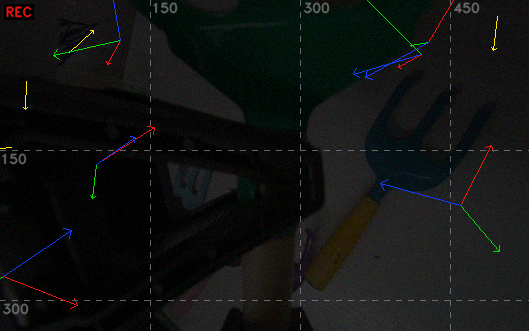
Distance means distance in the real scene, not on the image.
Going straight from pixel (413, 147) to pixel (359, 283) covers 131 mm.
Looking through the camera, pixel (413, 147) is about 211 mm away.
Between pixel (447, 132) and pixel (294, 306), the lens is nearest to pixel (447, 132).
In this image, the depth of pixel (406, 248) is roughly 219 mm.
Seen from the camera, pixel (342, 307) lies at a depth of 241 mm.
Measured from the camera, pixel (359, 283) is 236 mm away.
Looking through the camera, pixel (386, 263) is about 225 mm away.
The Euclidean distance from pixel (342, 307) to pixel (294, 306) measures 54 mm.
